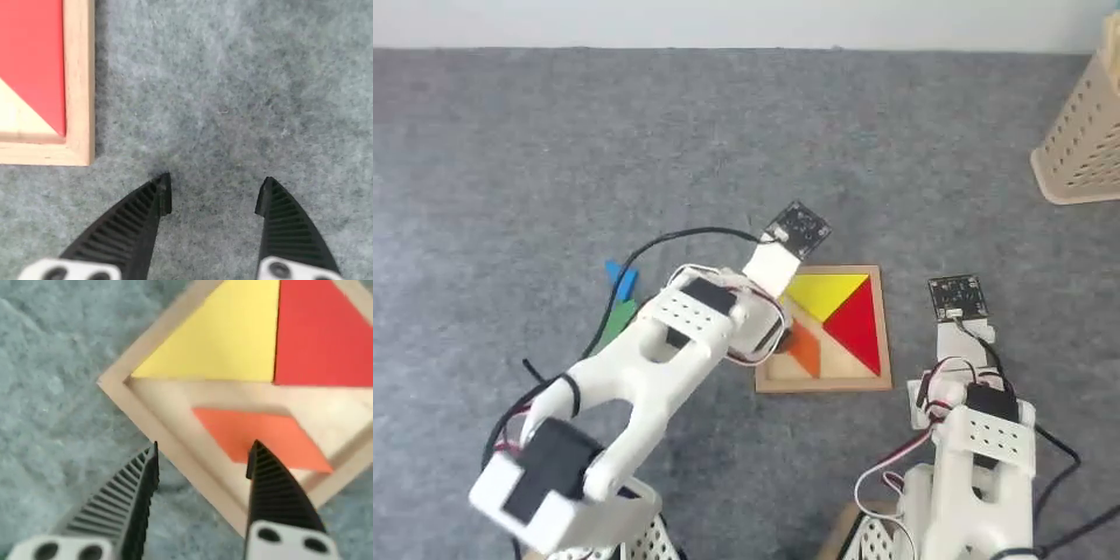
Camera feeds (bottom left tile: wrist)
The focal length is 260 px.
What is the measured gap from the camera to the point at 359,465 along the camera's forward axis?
0.126 meters

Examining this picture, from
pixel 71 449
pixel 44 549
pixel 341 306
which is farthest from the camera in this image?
pixel 71 449

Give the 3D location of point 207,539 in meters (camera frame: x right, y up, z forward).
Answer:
(0.014, -0.065, 0.140)

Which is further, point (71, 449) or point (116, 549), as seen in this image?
point (71, 449)

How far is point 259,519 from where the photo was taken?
0.267 ft

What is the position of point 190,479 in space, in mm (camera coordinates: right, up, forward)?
(5, -31, 132)

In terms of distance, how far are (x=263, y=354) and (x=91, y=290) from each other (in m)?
0.086

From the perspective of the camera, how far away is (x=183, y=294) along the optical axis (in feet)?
0.394

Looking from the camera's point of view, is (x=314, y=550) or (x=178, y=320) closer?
(x=314, y=550)

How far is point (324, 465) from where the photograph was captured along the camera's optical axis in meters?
0.128

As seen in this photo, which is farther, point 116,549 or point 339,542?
point 339,542

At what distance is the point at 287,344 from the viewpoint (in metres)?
0.119

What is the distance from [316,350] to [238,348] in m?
0.035

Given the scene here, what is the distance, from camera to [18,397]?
0.134 metres

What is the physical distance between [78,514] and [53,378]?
76 millimetres

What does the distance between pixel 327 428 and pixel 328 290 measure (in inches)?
2.47

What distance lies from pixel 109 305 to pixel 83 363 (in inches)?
1.20

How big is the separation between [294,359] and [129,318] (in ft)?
0.260

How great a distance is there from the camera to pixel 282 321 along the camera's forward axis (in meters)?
0.118

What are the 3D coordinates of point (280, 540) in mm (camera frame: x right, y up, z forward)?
(27, -33, 72)

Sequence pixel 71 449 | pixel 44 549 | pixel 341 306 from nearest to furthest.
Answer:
pixel 44 549
pixel 341 306
pixel 71 449

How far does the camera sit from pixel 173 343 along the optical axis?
0.122 m

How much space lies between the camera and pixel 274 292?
0.384ft
